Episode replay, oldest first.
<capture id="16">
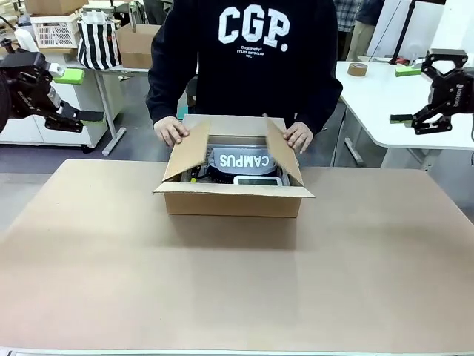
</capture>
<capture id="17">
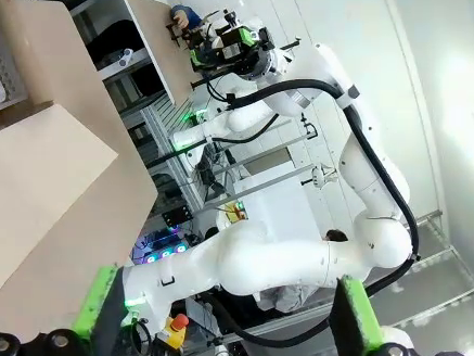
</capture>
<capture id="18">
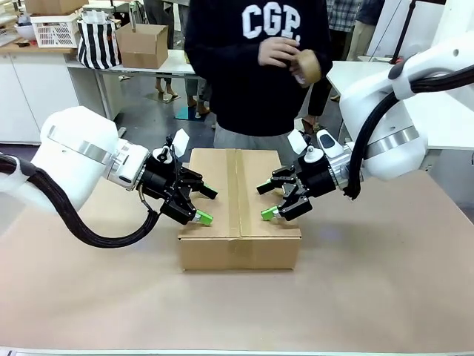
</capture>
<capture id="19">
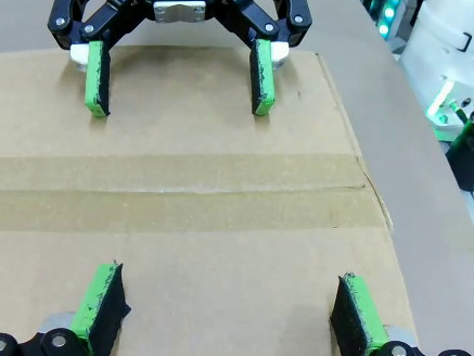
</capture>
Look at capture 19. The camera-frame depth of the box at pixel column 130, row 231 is 17 cm.
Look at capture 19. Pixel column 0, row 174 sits 18 cm from the camera.
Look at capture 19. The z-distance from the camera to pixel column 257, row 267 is 17 cm.
